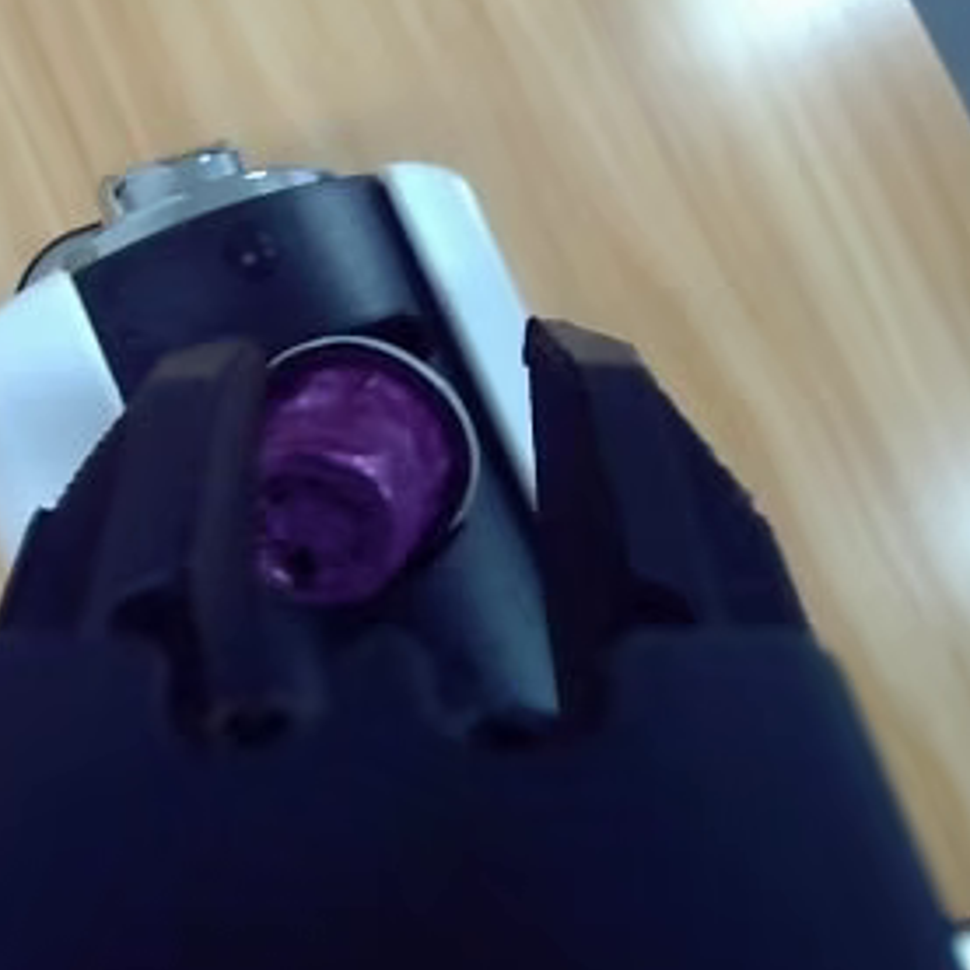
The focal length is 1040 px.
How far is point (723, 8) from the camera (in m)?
0.436
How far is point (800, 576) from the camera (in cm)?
39.4
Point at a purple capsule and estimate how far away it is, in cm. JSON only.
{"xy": [369, 439], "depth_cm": 14.3}
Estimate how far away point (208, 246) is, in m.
0.152
